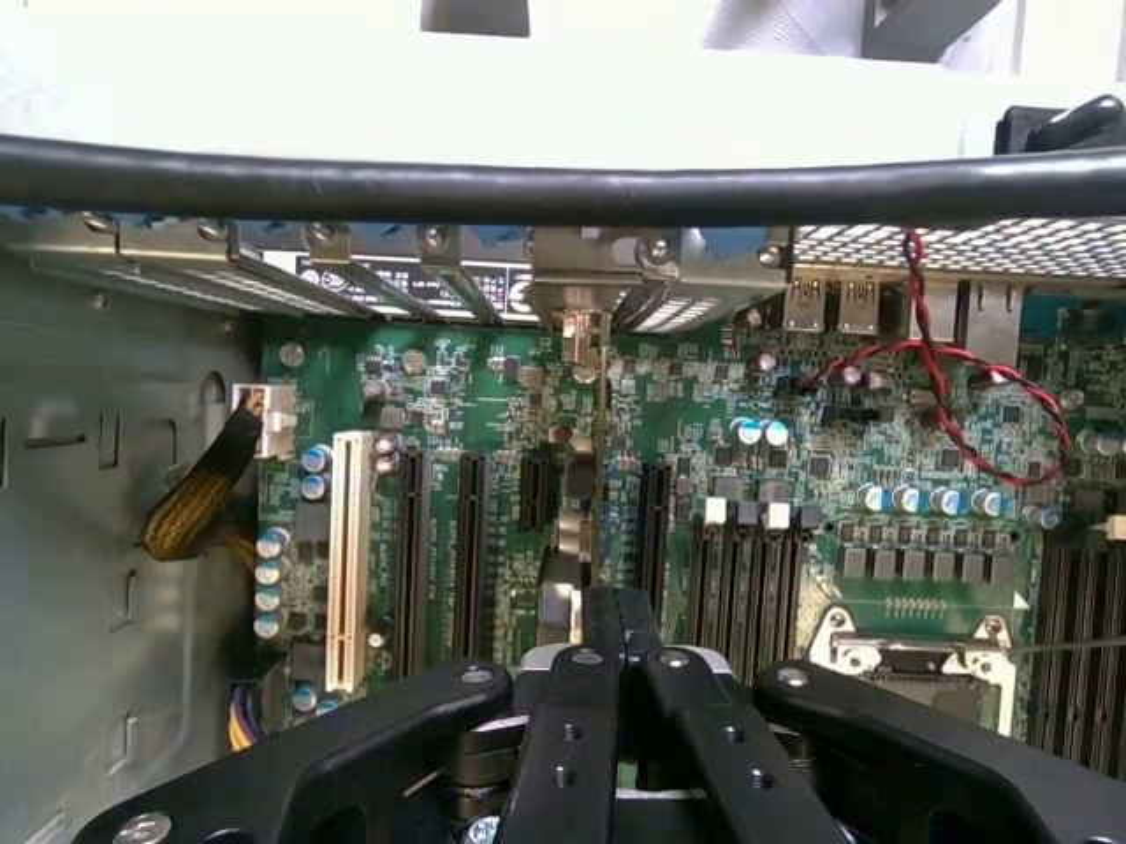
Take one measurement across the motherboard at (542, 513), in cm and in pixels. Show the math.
Real span ≈ 27.5 cm
Endpoints: (260, 510), (1060, 519)
Apparent span = sqrt((1060 - 260)^2 + (519 - 510)^2) = 800 px
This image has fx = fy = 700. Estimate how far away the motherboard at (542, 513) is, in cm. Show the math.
Distance from the camera = focal length * real span / apparent span = 700 * 27.5 / 800 = 24.1 cm
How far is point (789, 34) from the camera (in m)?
0.25
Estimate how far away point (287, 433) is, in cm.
23.1
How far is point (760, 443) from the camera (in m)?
0.24
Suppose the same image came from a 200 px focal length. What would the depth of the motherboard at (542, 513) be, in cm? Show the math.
Distance from the camera = focal length * real span / apparent span = 200 * 27.5 / 800 = 6.9 cm
